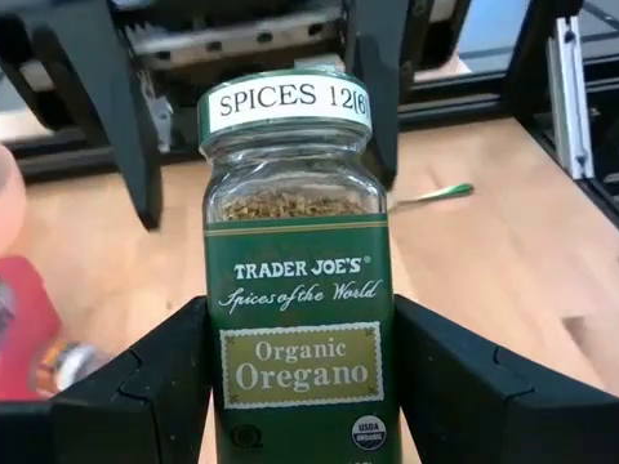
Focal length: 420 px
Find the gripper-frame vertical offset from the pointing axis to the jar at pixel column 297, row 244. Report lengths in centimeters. 2.5 cm up
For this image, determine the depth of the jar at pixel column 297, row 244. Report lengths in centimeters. about 8.5 cm
